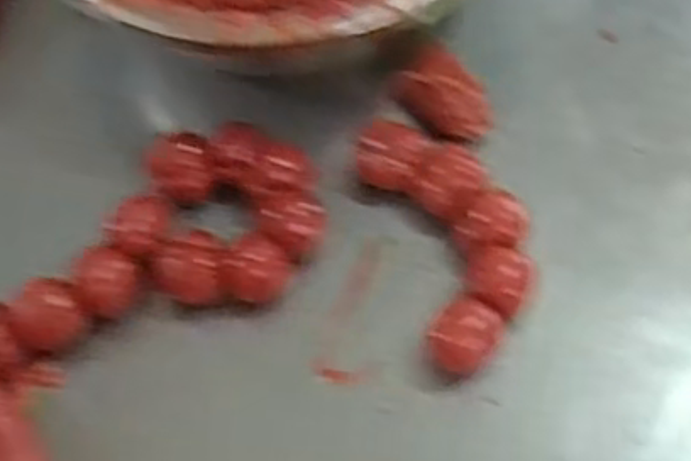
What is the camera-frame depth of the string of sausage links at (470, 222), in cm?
55.6
